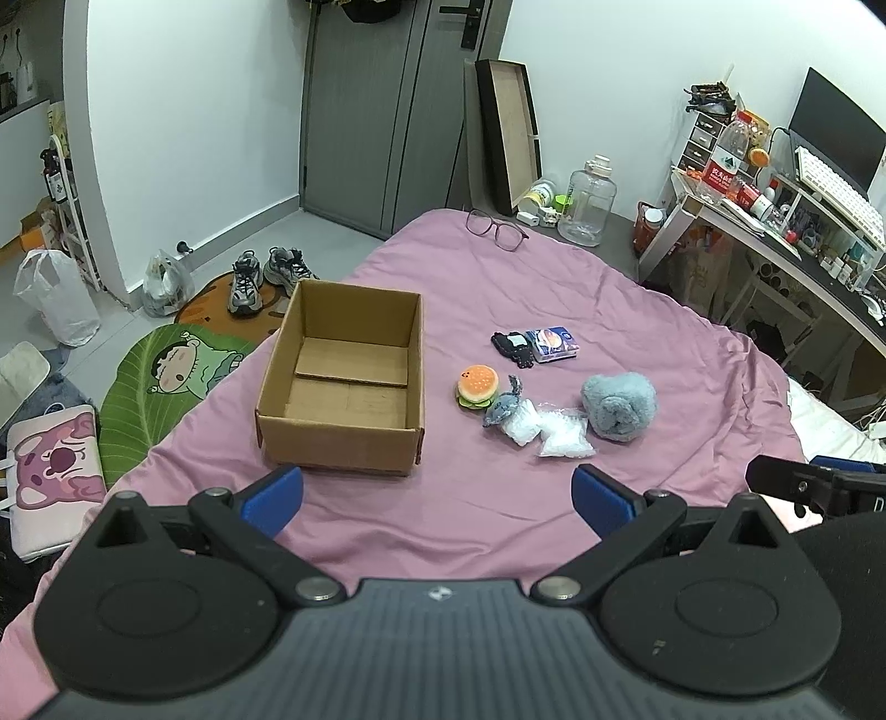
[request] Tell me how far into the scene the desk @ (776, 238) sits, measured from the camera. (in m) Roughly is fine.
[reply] About 0.68m from the camera.
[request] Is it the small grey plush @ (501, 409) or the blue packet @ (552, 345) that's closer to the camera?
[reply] Looks like the small grey plush.
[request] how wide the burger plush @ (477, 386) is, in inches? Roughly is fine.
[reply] roughly 2in
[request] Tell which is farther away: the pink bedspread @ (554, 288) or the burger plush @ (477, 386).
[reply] That's the pink bedspread.
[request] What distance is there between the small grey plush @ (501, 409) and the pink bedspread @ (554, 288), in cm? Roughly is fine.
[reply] Roughly 35cm in a straight line.
